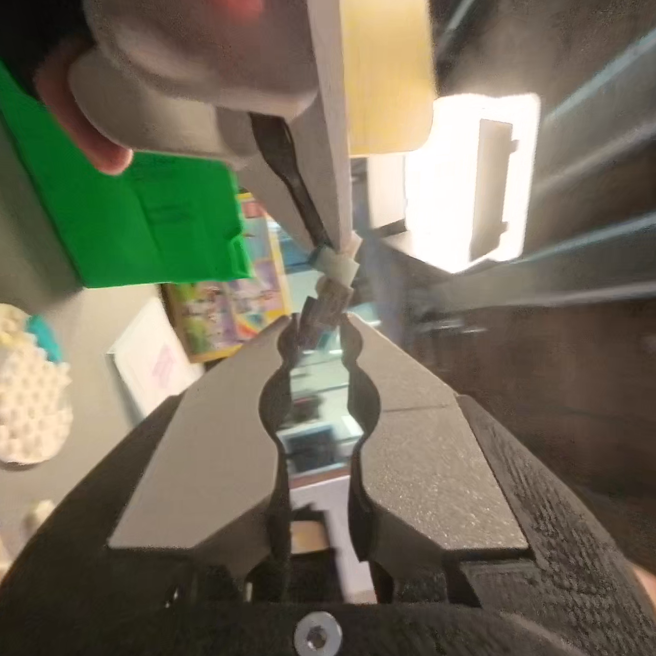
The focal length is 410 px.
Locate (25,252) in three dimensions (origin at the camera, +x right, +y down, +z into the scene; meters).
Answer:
(-0.141, -0.034, 0.193)

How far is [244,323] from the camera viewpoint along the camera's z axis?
1.699 ft

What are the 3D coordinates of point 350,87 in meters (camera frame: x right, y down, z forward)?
(0.025, -0.267, 0.480)

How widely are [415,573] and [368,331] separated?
0.226 feet

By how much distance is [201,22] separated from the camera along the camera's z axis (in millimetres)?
91

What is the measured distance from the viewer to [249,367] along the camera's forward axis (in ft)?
0.342

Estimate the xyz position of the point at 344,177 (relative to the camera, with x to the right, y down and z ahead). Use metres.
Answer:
(0.005, -0.042, 0.119)

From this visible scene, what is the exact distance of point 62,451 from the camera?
0.599ft

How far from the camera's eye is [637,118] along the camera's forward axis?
78.07 inches

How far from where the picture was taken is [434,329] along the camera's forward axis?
184.38 inches

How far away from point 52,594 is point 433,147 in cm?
67.7

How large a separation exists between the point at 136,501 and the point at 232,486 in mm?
16

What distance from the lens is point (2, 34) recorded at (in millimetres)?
100

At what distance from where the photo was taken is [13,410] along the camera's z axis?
0.468ft

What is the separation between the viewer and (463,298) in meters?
3.996

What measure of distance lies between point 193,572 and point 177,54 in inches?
3.82

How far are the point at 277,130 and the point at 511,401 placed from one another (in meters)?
4.535
